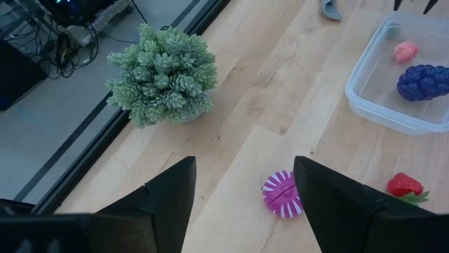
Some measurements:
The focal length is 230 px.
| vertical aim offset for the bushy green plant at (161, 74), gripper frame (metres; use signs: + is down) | -0.023 |
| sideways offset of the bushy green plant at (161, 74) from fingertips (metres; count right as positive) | -0.087 |
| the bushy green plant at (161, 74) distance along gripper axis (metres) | 0.178 |
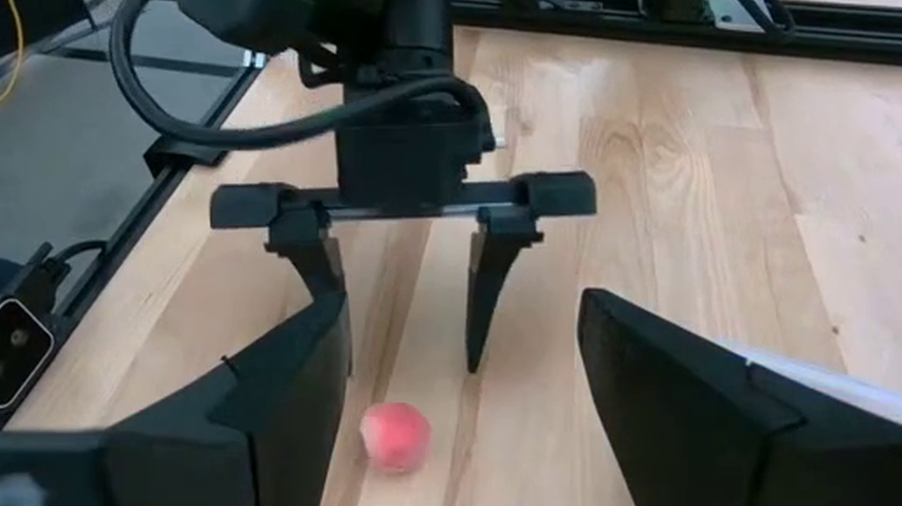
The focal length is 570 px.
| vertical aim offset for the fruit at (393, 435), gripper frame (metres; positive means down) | 0.122 |
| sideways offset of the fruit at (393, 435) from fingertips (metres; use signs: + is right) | -0.018 |
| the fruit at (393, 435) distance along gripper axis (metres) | 0.104 |
